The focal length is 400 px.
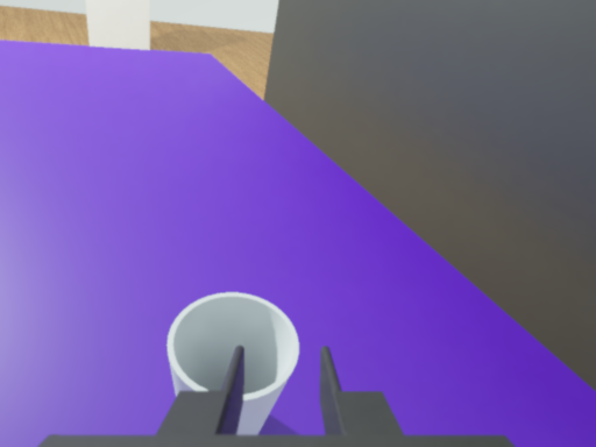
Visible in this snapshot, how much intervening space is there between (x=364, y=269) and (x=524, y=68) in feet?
1.24

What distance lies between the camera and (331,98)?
94.5 cm

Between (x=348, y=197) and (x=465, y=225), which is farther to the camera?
(x=465, y=225)

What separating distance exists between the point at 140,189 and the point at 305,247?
21.7 centimetres

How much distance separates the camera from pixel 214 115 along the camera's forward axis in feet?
2.40

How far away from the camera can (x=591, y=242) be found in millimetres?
526

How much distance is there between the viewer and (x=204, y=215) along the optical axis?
48.0cm

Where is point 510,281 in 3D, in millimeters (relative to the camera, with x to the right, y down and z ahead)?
(331, 90, 631)

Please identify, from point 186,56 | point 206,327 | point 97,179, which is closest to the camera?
point 206,327

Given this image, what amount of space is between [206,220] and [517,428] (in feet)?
1.19

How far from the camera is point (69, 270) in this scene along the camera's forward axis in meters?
0.37

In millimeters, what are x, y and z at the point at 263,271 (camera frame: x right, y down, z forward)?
(-36, 50, 422)

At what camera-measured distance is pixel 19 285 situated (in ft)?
1.14

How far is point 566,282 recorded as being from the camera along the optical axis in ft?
1.84

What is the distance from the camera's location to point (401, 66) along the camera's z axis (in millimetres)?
753

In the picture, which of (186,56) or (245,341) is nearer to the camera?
(245,341)

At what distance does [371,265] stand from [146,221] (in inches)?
10.23
